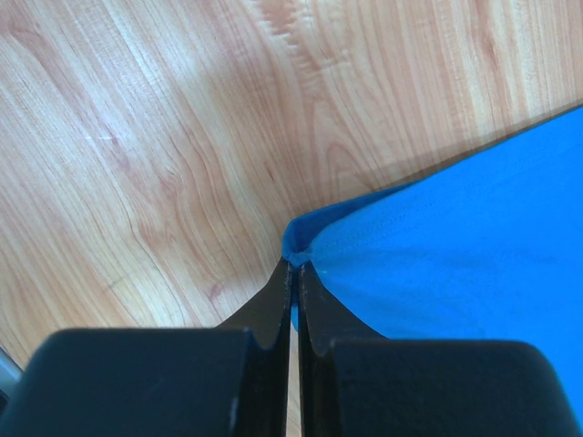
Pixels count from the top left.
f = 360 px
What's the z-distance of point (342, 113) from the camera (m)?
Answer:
0.153
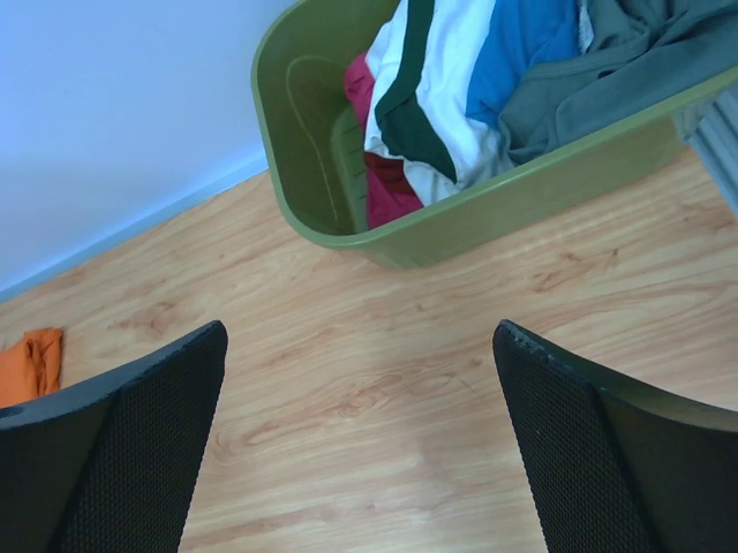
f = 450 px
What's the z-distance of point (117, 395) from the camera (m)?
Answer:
0.086
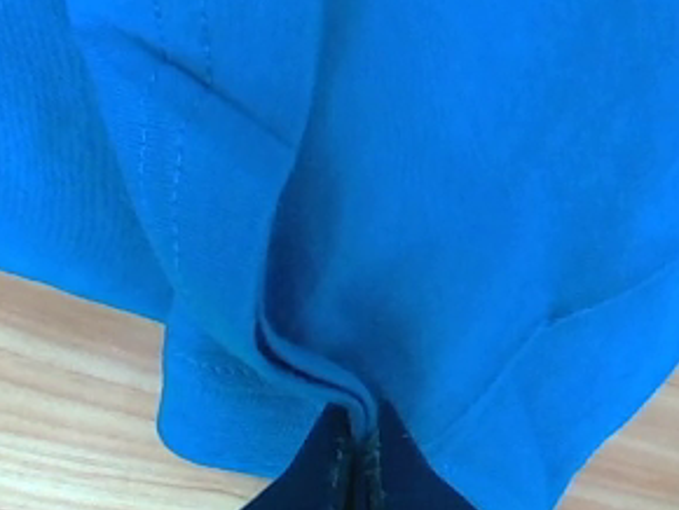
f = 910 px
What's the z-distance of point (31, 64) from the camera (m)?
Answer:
0.132
